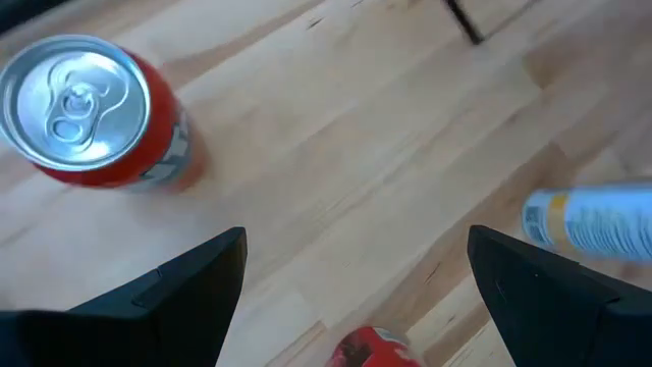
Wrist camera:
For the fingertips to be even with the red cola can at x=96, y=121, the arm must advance 1.4 inches.
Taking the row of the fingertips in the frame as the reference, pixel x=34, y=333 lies below it.
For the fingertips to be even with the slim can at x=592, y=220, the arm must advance 4.8 inches.
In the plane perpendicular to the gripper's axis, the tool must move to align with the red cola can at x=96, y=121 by 4.1 inches left and 1.4 inches up.
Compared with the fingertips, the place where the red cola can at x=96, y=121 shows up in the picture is higher.
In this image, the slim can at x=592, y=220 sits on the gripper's right.
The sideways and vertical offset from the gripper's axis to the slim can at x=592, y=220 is 7.3 inches right and 2.0 inches down.
